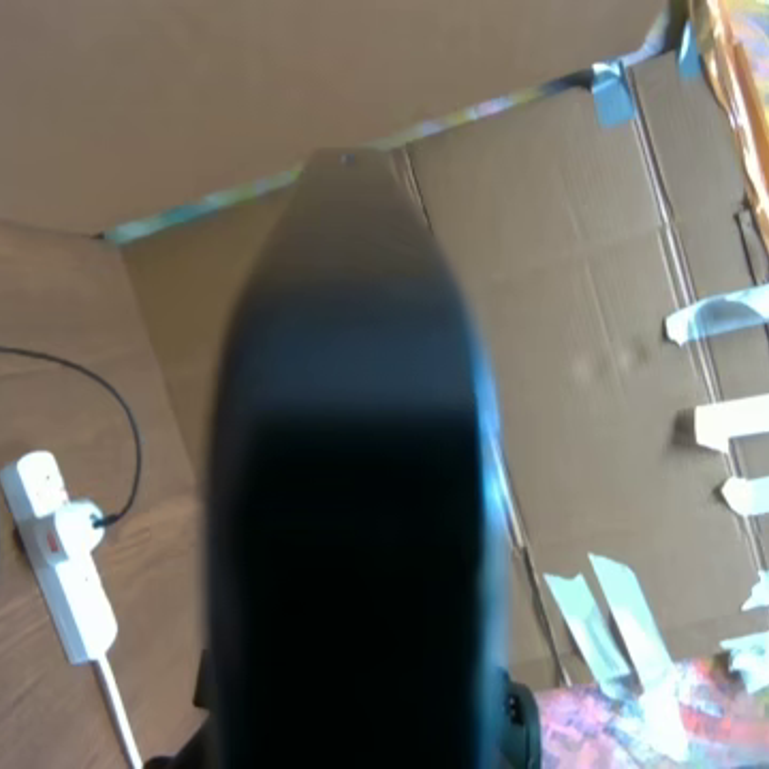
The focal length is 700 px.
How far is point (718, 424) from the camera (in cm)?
93.9
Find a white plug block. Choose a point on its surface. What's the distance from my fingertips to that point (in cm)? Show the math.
Where the fingertips would meet: at (349, 630), depth: about 9.5 cm
White plug block: at (58, 530), depth: about 63.6 cm
Forward = object depth - fingertip depth = 63.6 - 9.5 = 54.1 cm
Right of the fingertips: about -27.3 cm
Down from the fingertips: about 10.0 cm
Total distance = sqrt(forward^2 + right^2 + down^2) = sqrt(54.1^2 + (-27.3)^2 + 10.0^2) = 61.4 cm
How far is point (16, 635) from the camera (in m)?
0.611
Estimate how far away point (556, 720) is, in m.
0.062
